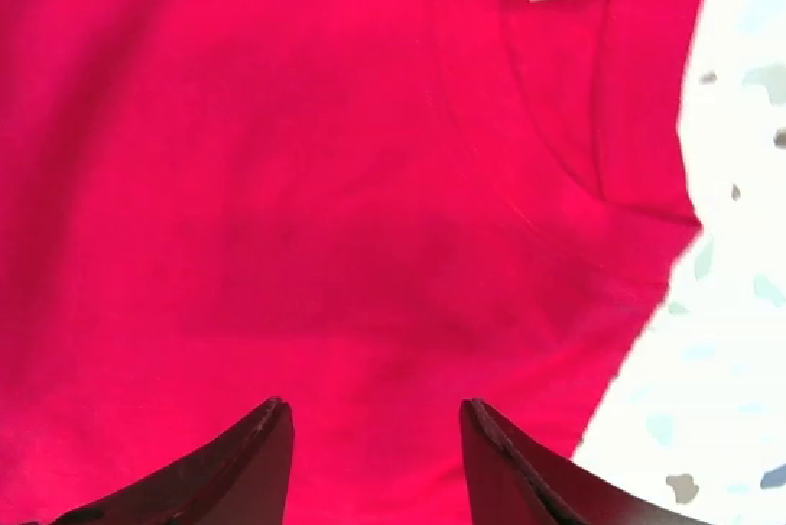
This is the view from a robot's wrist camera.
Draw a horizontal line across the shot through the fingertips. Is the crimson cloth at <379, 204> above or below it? above
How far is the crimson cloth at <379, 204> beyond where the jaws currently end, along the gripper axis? 0.066 m
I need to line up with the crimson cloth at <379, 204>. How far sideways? 0.001 m to the right
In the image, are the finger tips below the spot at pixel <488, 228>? yes
